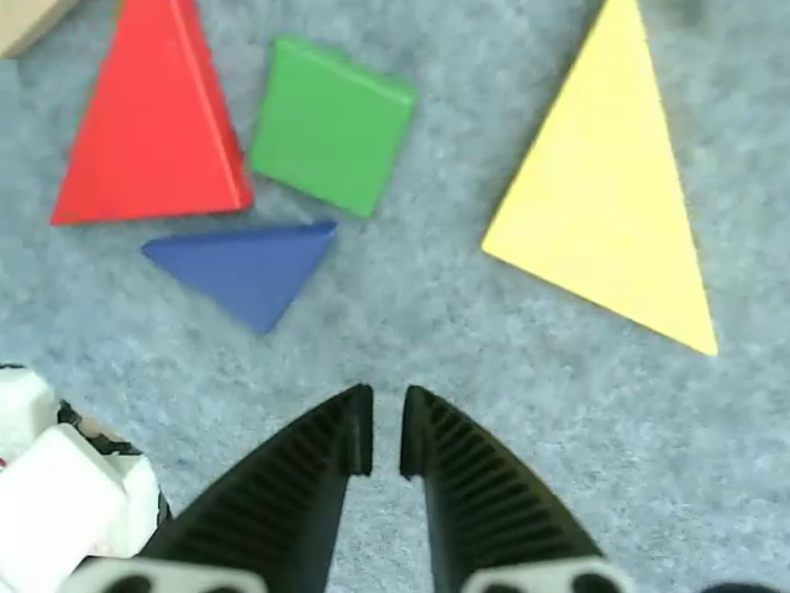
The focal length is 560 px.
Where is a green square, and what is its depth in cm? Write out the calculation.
Position in the image: (333, 120)
Endpoints: (264, 99), (396, 154)
Apparent size = √((396 − 264)² + (154 − 99)²) = 143 px
Actual size ≈ 3.6 cm
Distance = focal length × actual size ÷ apparent size = 560 × 3.6 ÷ 143 = 14.1 cm
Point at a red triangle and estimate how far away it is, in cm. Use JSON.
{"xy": [154, 153], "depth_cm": 15.5}
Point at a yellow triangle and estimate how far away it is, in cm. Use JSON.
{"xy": [590, 219], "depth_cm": 14.2}
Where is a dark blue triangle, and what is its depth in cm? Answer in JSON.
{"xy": [253, 272], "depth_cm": 16.7}
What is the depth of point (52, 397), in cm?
23.1
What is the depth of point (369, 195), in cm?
14.6
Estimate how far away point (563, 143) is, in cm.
13.5
